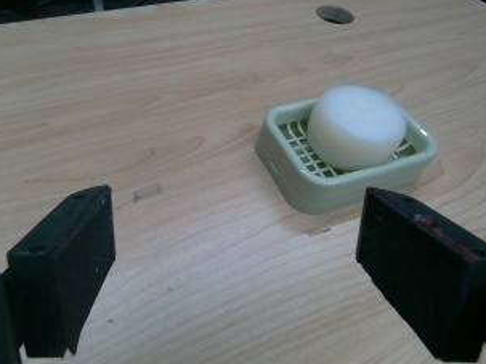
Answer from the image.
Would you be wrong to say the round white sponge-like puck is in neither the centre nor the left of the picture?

No.

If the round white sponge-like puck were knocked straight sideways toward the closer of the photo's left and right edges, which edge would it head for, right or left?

Right.

